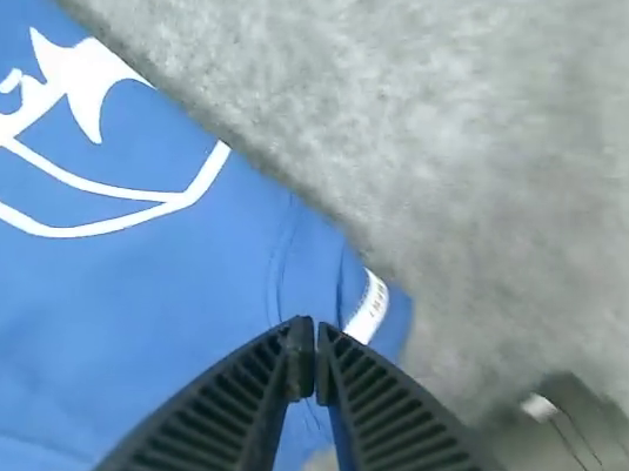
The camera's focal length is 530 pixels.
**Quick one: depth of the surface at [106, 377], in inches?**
7.2 in

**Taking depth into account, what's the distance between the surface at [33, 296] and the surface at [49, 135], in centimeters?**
5.3 cm

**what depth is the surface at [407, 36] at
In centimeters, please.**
19.4 cm

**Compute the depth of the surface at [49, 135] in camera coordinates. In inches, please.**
7.0 in

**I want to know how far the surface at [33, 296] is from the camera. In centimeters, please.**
18.1 cm

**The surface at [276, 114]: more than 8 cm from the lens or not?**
yes

